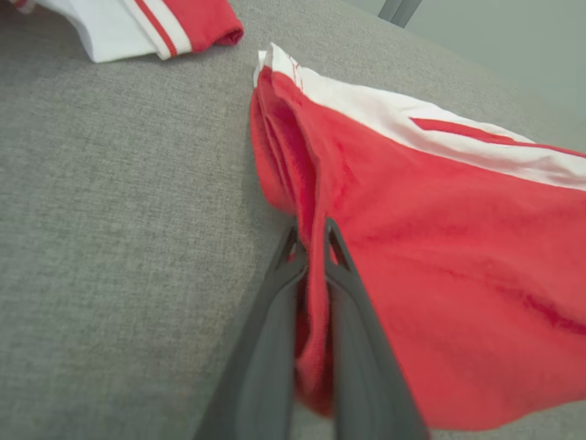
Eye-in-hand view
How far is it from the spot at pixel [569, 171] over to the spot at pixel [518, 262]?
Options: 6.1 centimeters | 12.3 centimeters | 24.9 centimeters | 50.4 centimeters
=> 12.3 centimeters
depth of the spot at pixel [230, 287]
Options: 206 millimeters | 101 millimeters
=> 101 millimeters
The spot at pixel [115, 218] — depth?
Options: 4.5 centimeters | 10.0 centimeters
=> 10.0 centimeters
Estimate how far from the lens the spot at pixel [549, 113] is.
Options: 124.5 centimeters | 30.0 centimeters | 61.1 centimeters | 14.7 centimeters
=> 30.0 centimeters
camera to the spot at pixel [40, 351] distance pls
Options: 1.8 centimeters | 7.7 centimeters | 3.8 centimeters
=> 7.7 centimeters
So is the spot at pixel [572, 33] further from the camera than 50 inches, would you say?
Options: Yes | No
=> No
